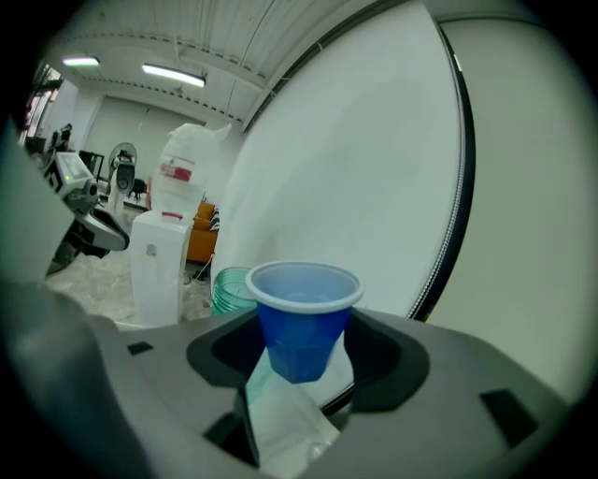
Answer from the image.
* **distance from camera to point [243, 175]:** 113.9 cm
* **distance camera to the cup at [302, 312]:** 5.8 cm
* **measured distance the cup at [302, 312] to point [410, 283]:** 12.8 cm
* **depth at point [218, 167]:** 292.4 cm
